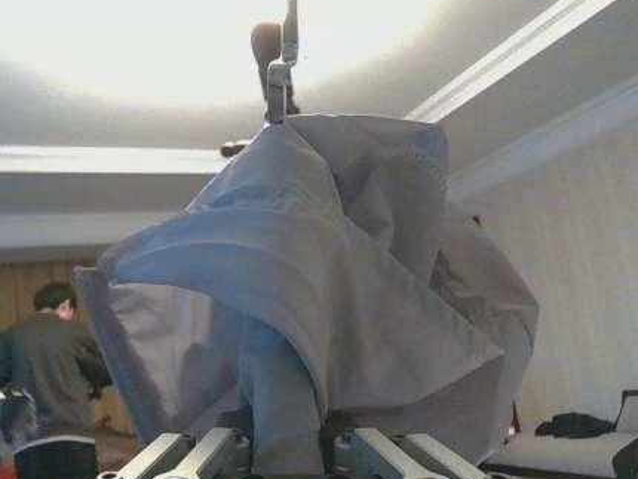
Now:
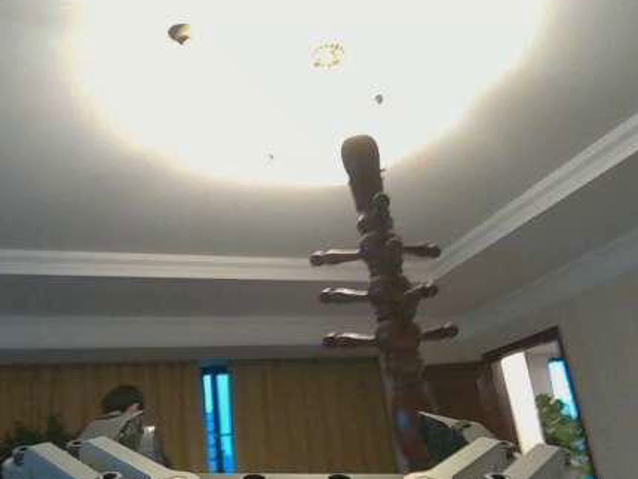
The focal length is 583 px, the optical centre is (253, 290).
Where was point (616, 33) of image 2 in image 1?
out of view
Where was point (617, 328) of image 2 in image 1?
[530, 216]
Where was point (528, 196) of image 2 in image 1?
[453, 86]
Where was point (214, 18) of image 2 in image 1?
out of view
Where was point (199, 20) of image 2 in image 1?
out of view
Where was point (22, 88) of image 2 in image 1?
out of view
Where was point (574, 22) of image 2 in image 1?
out of view
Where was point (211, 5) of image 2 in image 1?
out of view
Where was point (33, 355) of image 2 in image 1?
out of view
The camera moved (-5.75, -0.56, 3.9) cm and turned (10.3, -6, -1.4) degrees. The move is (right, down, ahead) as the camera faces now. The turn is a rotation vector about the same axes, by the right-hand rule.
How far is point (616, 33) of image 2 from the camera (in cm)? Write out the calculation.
Match in image 1: out of view, so can't triangulate
Depth by eye: about 223.5 cm
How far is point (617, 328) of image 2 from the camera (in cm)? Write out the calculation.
Match in image 1: (530, 216)
Lens distortion: small
Corrected for the turn = (530, 216) rotated by (-10.3, 6, 1.4) degrees = (608, 328)
Parallax in x = 608 - 617 = -9 px, too small to triangulate
Depth by eye: about 405.0 cm
